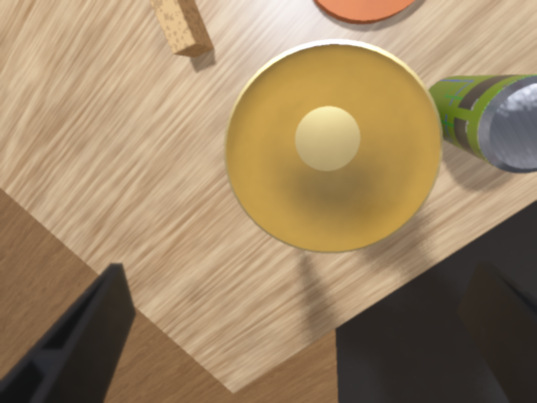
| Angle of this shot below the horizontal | 68 deg |
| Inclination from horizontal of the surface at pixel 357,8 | 0 deg |
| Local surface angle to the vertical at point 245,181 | 16 deg |
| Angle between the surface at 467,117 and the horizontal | 90 deg |
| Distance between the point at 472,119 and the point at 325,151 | 5.9 inches |
